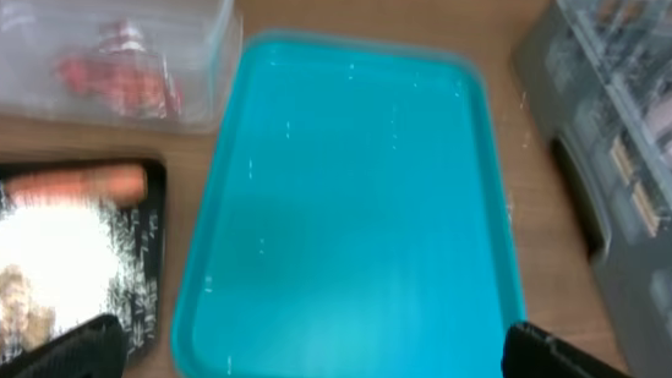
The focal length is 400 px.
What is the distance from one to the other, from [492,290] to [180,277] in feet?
0.942

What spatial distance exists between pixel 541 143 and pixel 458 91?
4.63 inches

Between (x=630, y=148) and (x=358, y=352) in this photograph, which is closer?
(x=358, y=352)

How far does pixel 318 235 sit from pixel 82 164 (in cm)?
23.2

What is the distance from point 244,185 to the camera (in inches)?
15.58

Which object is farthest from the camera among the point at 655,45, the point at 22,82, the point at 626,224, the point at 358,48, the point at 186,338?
the point at 655,45

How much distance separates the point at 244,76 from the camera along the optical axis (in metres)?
0.467

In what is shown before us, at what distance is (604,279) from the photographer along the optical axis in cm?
39.6

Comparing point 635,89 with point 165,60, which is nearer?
point 165,60

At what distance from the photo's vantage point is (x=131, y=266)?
0.337 m

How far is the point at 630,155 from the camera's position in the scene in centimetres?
38.3

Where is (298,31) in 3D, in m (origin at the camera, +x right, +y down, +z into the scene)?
(-0.051, -0.209, 0.529)

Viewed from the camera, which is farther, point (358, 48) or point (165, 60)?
point (358, 48)

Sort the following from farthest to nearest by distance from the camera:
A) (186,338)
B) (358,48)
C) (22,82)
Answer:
1. (358,48)
2. (22,82)
3. (186,338)

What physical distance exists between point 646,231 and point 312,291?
11.75 inches

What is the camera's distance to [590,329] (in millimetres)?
379

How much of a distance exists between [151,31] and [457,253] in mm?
445

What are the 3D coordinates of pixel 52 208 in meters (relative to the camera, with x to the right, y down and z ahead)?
(-0.262, 0.018, 0.351)

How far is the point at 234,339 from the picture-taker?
1.054 ft

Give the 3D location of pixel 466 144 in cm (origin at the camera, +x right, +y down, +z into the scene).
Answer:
(15.0, -5.0, 46.6)

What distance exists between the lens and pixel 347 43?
508 millimetres

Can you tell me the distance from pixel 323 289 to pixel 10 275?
0.870 ft

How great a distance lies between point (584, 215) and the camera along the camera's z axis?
1.408ft
